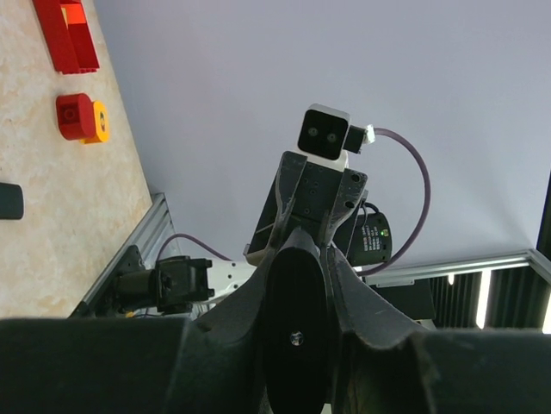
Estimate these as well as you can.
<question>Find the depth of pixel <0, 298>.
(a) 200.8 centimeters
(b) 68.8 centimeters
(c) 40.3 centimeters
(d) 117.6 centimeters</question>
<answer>(c)</answer>
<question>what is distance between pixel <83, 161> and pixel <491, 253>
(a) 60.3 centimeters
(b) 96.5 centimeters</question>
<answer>(b)</answer>
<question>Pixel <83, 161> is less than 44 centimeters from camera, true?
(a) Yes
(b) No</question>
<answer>(b)</answer>
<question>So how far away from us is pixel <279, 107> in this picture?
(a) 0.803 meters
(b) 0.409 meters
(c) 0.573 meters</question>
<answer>(a)</answer>
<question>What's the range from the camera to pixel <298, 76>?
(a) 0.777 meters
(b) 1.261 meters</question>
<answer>(a)</answer>
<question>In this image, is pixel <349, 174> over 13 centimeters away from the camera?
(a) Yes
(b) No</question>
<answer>(a)</answer>
